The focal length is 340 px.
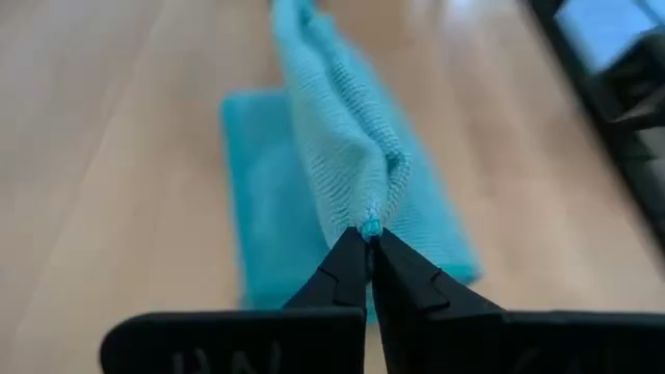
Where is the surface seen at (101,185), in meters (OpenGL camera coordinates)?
(-0.135, 0.003, -0.192)

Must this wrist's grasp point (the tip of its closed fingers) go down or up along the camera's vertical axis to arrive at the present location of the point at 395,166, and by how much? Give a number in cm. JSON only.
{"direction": "up", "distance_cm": 2.7}

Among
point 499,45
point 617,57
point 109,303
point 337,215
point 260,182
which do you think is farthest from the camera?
point 499,45

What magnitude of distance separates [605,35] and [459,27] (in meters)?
0.14

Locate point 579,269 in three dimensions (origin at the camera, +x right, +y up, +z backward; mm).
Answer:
(135, -44, -185)

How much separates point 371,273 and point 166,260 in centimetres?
12.7

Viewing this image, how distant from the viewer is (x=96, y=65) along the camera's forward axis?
0.807 ft

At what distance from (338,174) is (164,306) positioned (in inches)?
4.35

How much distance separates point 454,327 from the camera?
0.05 m

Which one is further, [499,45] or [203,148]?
[499,45]

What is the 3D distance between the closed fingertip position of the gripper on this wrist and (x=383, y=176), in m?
0.03

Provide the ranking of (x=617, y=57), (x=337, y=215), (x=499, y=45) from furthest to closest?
(x=499, y=45)
(x=617, y=57)
(x=337, y=215)

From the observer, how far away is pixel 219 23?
0.931 ft

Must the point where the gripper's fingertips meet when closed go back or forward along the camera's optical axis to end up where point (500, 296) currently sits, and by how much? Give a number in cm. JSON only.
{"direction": "forward", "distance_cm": 6.4}

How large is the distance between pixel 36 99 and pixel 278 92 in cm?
16.3

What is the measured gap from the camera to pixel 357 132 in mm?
122

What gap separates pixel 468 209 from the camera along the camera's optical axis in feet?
0.66

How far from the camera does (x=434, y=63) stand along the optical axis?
274 mm

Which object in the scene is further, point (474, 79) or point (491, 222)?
point (474, 79)

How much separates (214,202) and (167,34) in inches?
6.63

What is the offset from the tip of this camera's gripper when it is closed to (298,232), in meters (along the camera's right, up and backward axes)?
(-0.030, -0.003, -0.070)

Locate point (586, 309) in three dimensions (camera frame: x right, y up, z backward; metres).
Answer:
(0.131, -0.062, -0.173)

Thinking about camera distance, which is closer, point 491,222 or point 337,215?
point 337,215

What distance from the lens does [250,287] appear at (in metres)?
0.17

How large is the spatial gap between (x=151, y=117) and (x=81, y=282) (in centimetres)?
11.0

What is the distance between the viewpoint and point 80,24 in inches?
10.64

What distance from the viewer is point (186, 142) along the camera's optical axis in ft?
0.70
